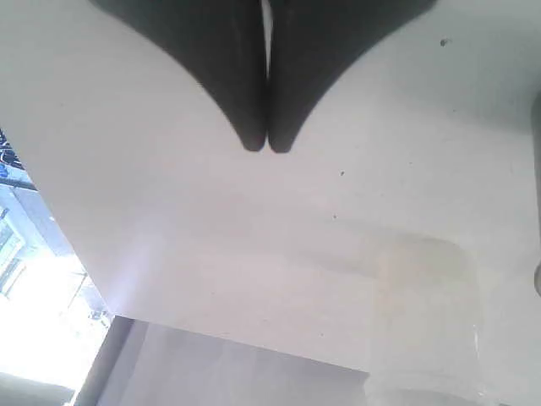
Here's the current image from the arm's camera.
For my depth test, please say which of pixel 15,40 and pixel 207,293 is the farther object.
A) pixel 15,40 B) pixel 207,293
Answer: B
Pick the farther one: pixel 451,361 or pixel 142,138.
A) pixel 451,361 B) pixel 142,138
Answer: B
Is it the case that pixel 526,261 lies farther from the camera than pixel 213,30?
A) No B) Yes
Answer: B
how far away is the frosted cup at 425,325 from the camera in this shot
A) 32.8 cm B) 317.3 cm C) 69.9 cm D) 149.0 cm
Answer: A
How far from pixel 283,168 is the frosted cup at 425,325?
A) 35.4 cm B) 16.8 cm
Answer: B
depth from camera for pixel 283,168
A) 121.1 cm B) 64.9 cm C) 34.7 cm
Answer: C
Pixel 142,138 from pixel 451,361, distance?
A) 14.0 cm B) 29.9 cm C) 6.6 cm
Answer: B
